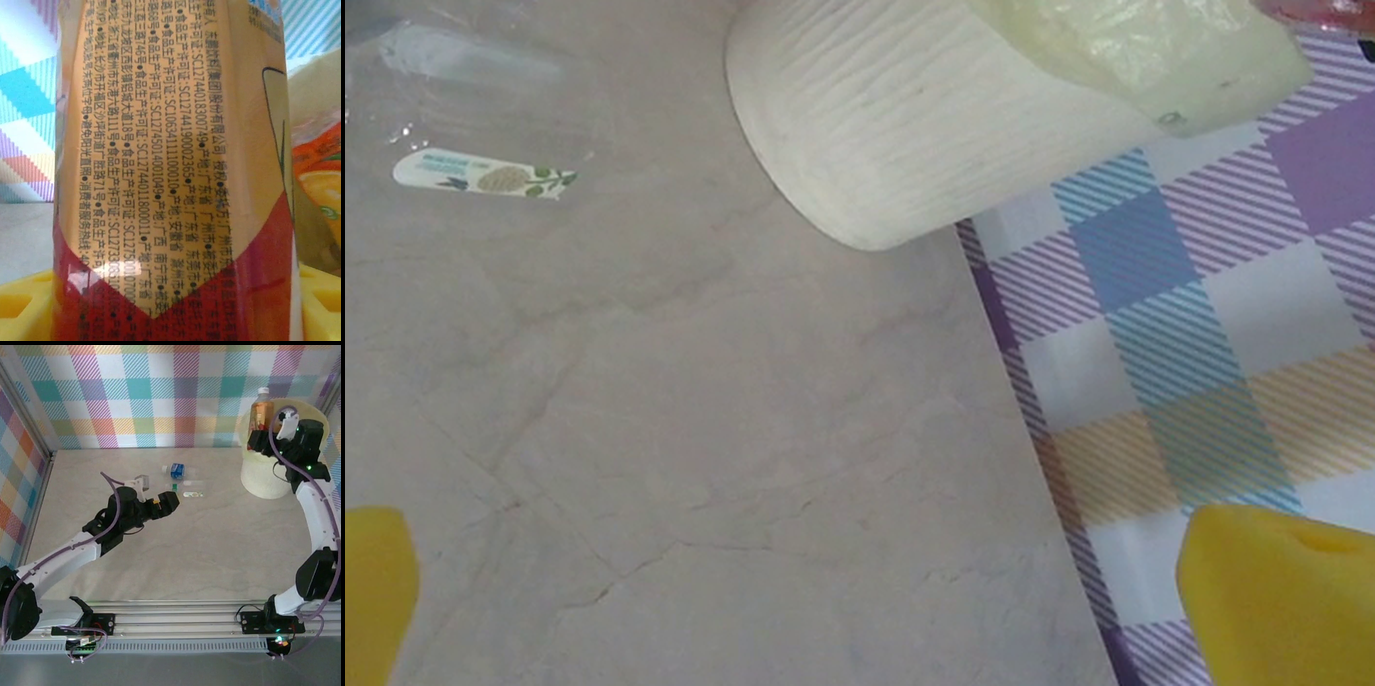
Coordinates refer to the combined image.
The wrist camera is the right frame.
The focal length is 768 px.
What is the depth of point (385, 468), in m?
0.280
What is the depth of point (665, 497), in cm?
36.3
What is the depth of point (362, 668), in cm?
8.3
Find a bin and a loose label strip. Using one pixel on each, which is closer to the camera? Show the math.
Bin: at (917, 81), depth ≈ 44.4 cm
Loose label strip: at (484, 177), depth ≈ 32.7 cm
Depths: 32.7 < 44.4
Answer: loose label strip
